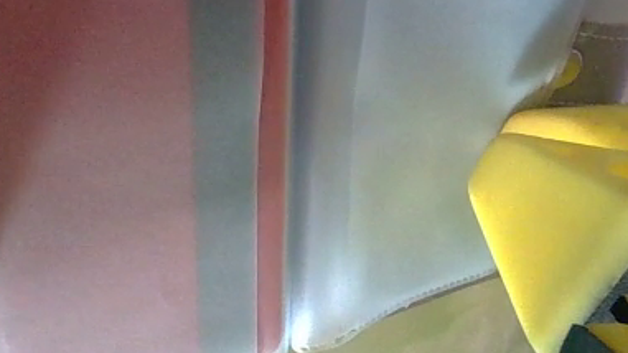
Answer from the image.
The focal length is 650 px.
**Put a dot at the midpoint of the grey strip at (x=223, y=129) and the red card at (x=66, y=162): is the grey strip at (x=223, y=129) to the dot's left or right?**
right

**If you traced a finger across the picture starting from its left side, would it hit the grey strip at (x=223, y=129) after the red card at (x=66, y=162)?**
yes

